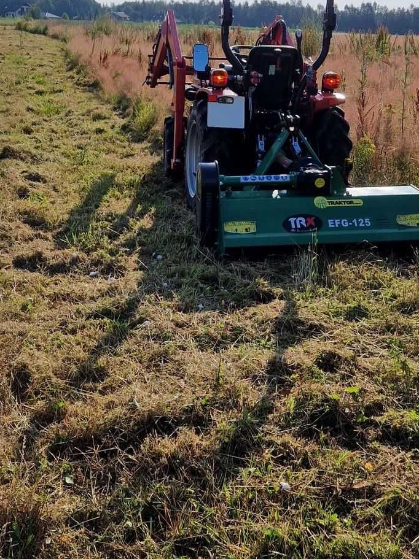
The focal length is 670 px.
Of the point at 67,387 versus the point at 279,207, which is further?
the point at 279,207

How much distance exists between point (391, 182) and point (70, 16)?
72212 mm

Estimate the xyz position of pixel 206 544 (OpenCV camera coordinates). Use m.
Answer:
(-0.01, 0.84, 2.31)

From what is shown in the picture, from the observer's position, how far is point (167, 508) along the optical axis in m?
2.41

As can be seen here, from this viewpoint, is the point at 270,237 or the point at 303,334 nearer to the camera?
the point at 303,334

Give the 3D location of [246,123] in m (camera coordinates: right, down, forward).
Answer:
(0.29, -1.23, 5.10)

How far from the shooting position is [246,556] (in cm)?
221

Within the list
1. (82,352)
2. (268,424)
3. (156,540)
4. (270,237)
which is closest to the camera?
(156,540)

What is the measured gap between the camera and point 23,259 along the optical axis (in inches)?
180

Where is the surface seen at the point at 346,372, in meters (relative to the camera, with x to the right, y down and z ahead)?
(0.64, 0.42, 3.18)

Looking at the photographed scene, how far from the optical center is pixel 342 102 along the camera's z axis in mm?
5084

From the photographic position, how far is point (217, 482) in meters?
2.54

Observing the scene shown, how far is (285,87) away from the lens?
5.03m

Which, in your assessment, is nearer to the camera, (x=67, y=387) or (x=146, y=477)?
(x=146, y=477)

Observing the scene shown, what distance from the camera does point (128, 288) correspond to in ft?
13.7

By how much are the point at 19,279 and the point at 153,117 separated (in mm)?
4944

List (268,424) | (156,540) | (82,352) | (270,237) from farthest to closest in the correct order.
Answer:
(270,237)
(82,352)
(268,424)
(156,540)

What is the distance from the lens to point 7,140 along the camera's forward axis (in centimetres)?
780

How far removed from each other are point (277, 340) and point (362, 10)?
1665 centimetres

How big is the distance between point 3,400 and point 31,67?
1414cm

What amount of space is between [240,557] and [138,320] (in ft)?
5.70

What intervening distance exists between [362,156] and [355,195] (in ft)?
5.95

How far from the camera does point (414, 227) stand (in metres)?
4.57
